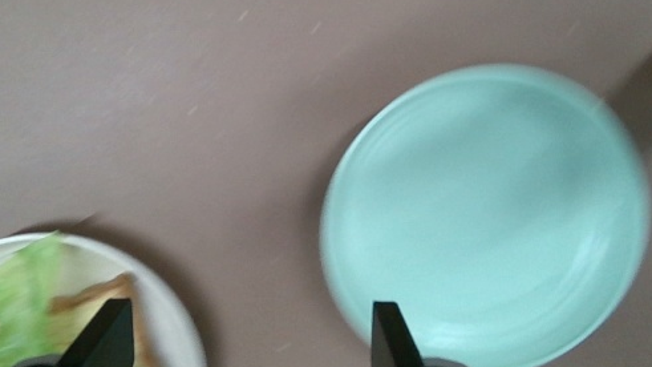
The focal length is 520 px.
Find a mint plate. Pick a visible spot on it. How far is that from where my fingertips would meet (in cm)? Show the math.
Where the fingertips would meet: at (256, 321), depth ≈ 16.4 cm
Mint plate: at (486, 218), depth ≈ 33.6 cm
Forward = object depth - fingertip depth = 33.6 - 16.4 = 17.2 cm
Right of the fingertips ≈ 14.0 cm
Down from the fingertips ≈ -0.4 cm
Total distance = √(forward² + right² + down²) = √(17.2² + 14.0² + (-0.4)²) = 22.2 cm
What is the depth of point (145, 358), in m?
0.34
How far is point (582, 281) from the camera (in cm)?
33.3
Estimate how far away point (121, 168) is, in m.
0.34
